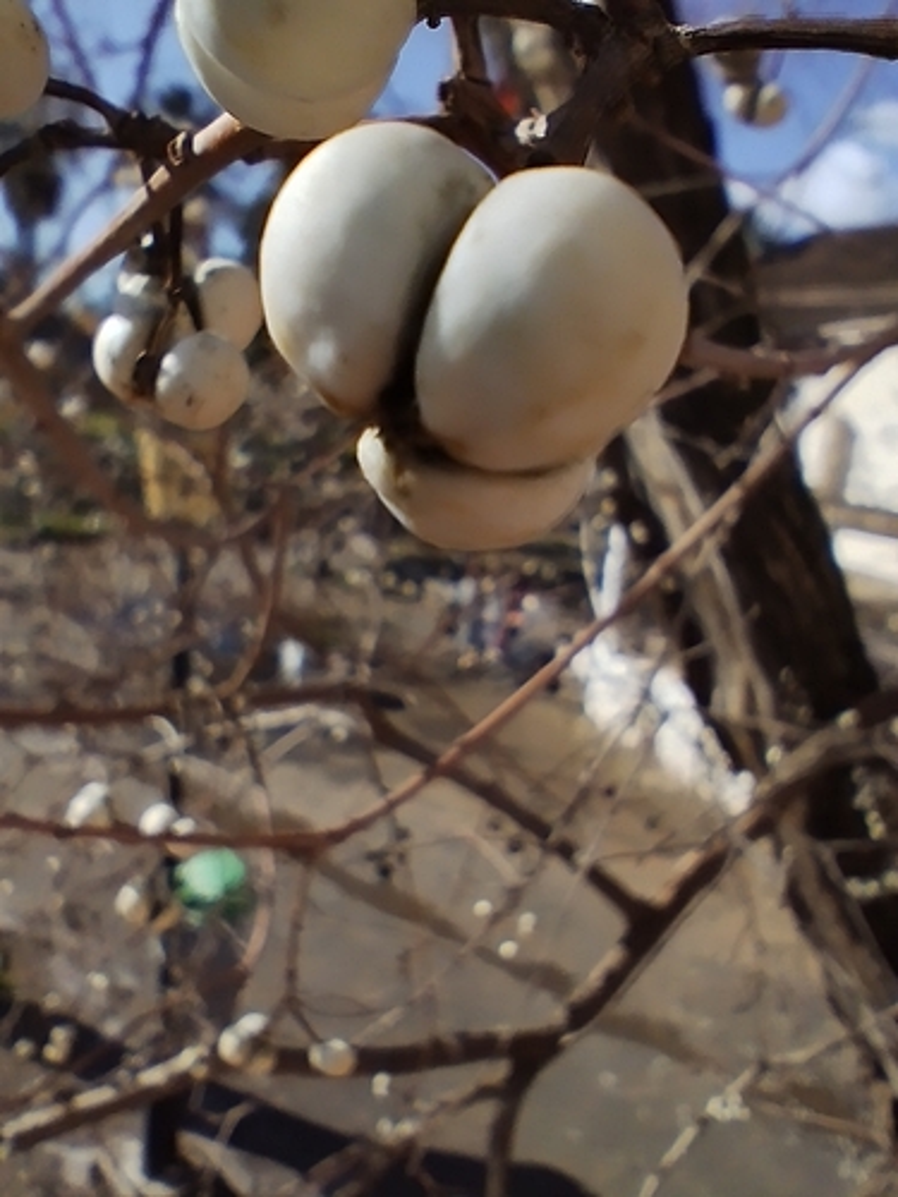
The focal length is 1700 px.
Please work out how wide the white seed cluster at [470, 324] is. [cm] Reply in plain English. The white seed cluster at [470, 324] is approximately 1.2 centimeters in width.
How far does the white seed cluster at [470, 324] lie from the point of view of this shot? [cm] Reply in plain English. In camera coordinates, the white seed cluster at [470, 324] has a depth of 4.9 centimeters.
